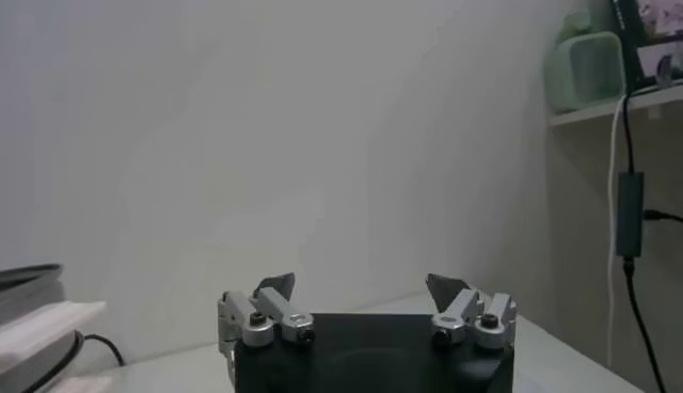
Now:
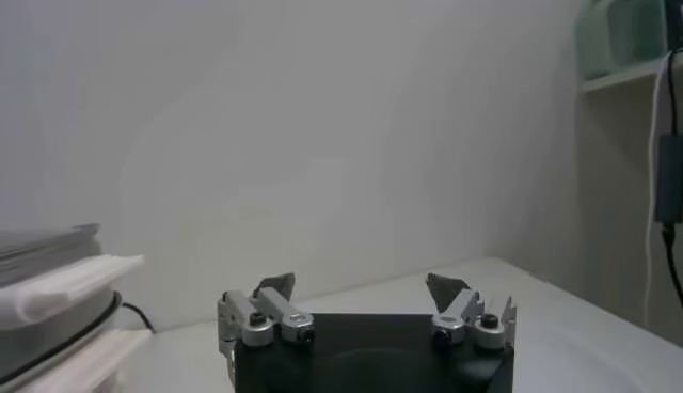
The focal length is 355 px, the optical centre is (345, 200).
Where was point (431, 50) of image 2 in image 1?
[406, 84]
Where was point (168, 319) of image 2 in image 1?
[138, 350]
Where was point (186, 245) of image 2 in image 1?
[159, 274]
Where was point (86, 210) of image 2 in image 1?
[57, 239]
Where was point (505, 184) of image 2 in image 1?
[478, 213]
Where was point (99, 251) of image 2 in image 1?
[61, 296]
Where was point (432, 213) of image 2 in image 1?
[407, 241]
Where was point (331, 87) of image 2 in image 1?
[308, 118]
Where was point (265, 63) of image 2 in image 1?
[243, 94]
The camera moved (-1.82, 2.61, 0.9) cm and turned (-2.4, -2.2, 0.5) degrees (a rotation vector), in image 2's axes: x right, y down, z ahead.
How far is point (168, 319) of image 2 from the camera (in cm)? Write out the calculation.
In image 1: (138, 350)
Lens distortion: small
Without the rotation = (138, 350) rotated by (2.4, 2.2, -0.5) degrees = (160, 332)
Shift in y = 332 - 319 = 13 px
Pixels from centre = 332 - 200 = 132 px
Depth = (focal length * move down - pixels from centre * move ahead) / shift = (355 * 2.61 - 132 * 0.9) / 13 = (926.55 - 118.8) / 13 = 807.75 / 13 = 62.1 cm
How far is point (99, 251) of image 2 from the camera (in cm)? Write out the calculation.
In image 1: (61, 296)
Lens distortion: small
Without the rotation = (61, 296) rotated by (2.4, 2.2, -0.5) degrees = (86, 280)
Shift in y = 280 - 251 = 29 px
Pixels from centre = 280 - 200 = 80 px
Depth = (focal length * move down - pixels from centre * move ahead) / shift = (355 * 2.61 - 80 * 0.9) / 29 = (926.55 - 72) / 29 = 854.55 / 29 = 29.5 cm
